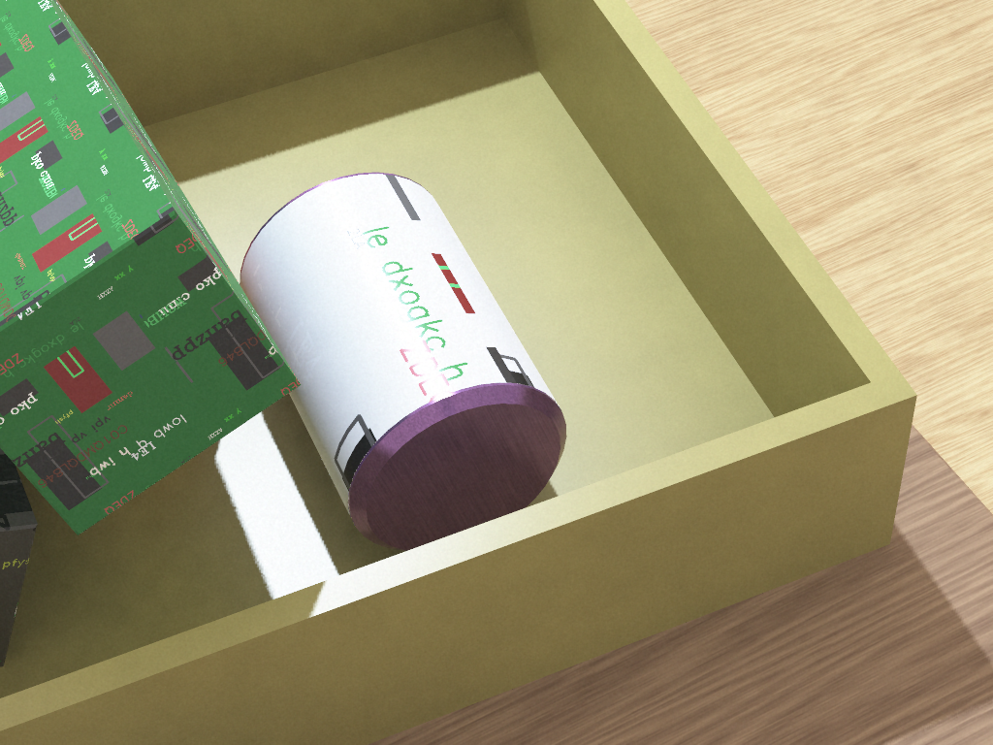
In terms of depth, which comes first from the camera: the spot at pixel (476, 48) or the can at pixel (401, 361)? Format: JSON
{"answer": "can at pixel (401, 361)"}

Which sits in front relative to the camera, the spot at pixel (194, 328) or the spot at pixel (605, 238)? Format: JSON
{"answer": "spot at pixel (194, 328)"}

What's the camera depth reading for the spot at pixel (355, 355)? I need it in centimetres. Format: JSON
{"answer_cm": 70.1}

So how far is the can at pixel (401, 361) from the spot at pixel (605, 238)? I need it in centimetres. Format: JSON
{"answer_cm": 15.7}

